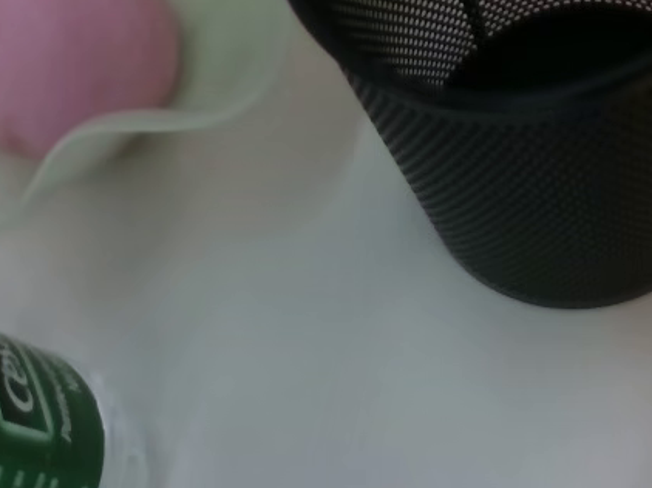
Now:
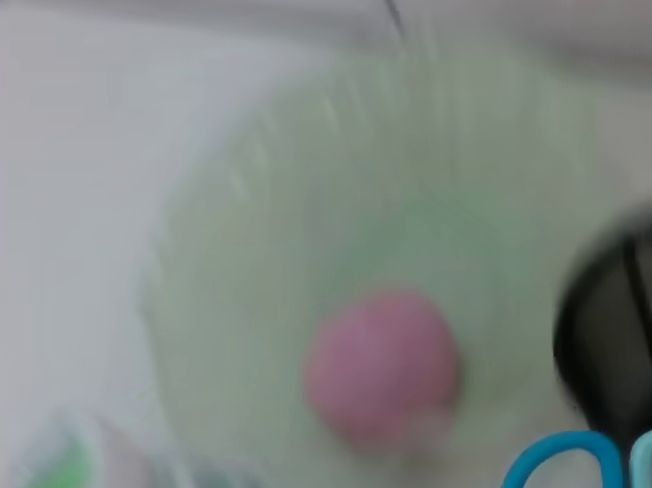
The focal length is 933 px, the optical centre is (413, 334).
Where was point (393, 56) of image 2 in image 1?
out of view
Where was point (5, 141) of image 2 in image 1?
out of view
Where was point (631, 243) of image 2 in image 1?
out of view
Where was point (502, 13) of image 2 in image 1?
out of view
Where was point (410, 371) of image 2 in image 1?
[85, 24]
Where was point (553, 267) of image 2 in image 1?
out of view
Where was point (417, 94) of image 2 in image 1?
out of view
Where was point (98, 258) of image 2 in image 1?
out of view
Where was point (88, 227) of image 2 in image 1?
out of view
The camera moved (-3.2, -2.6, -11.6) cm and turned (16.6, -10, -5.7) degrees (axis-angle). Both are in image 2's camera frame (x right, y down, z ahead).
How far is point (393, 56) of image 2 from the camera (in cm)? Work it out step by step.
Match in image 1: out of view, so can't triangulate
Depth ~ 46.0 cm
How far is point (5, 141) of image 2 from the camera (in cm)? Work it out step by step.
Match in image 1: out of view, so can't triangulate
Depth ~ 65.4 cm
